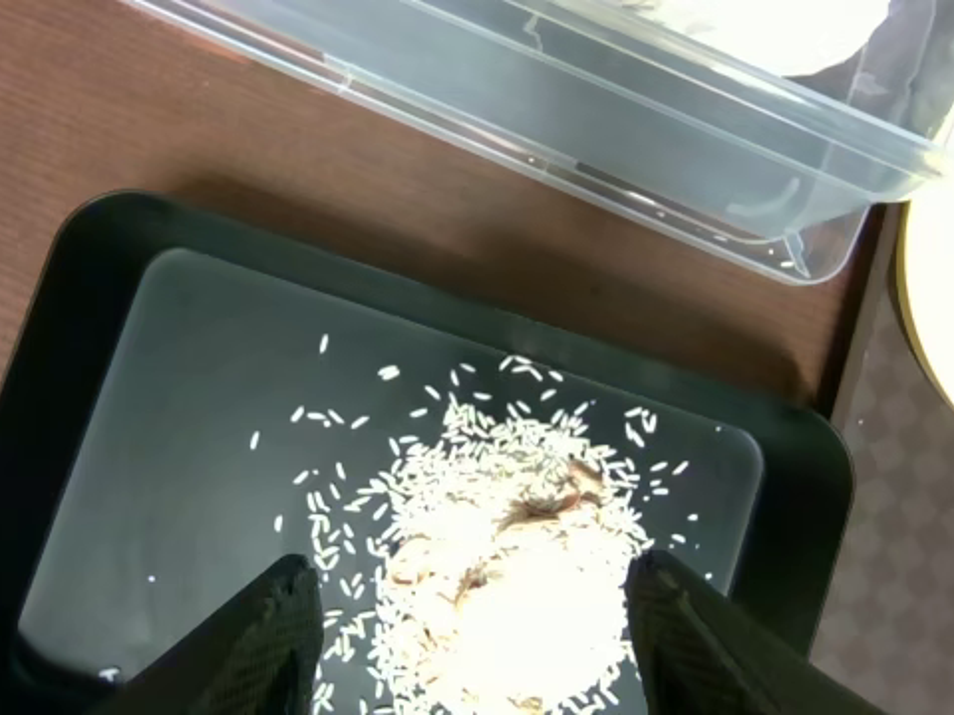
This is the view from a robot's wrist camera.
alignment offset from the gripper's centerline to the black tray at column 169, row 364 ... Left by 110 mm / down by 35 mm
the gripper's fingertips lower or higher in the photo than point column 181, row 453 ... Lower
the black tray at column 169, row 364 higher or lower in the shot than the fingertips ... Higher
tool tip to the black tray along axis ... 142 mm
